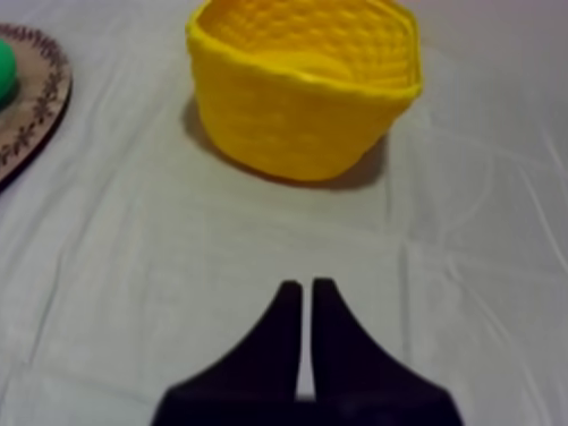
Point (106,167) is how far from the yellow basket located at (294,124)? Reply in plain English. Just about 15.4cm.
Point (442,134) is how far from point (153,288)? Reply in plain English. Just about 34.3cm.
Point (254,165) is how far from point (361,287)? Reply in plain English. Just about 12.8cm.
Point (324,164) is how far from point (541,262)? Reply in plain English. Just about 22.9cm.
Find the depth of the yellow basket located at (294,124). Reply in plain English. Around 30.7cm.
Could you estimate how far point (442,134) is from the camera? Reply in plain English. About 45.7cm from the camera.
Tell me if point (541,262) is beyond 50cm from the camera. Answer yes or no. No
So is point (106,167) further from the camera than 20cm, would you say? Answer yes or no. Yes
